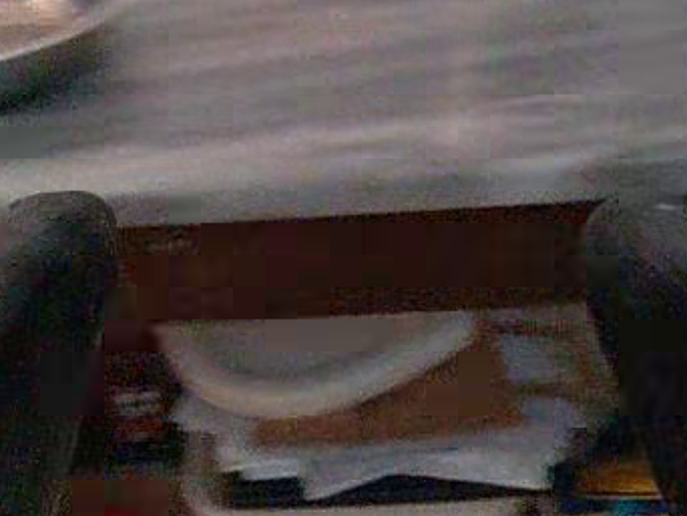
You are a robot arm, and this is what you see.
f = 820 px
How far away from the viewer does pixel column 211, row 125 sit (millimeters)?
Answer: 307
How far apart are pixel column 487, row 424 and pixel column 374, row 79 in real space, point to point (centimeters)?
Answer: 49.3
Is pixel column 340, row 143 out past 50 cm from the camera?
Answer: no
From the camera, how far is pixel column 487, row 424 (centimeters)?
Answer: 75.3
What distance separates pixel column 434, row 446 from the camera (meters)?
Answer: 0.737
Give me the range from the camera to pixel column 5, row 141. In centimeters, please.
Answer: 30.3
